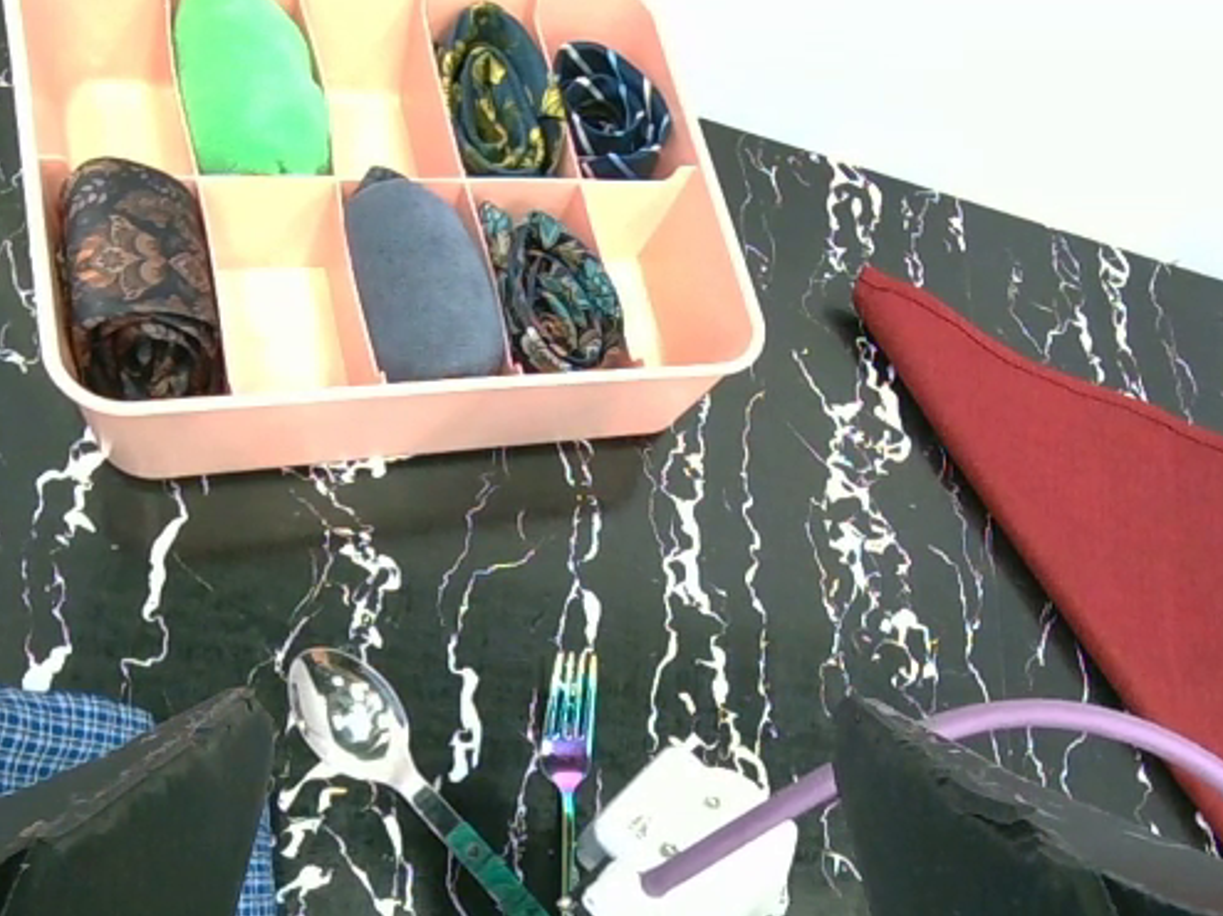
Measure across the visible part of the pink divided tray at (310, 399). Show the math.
Actual size ≈ 30.5 cm
Edges: (31, 239), (714, 178)
Size in the image = √((714 - 31)² + (239 - 178)²) = 686 px
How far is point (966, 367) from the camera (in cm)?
58.9
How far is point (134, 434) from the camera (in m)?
0.38
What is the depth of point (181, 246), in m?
0.38
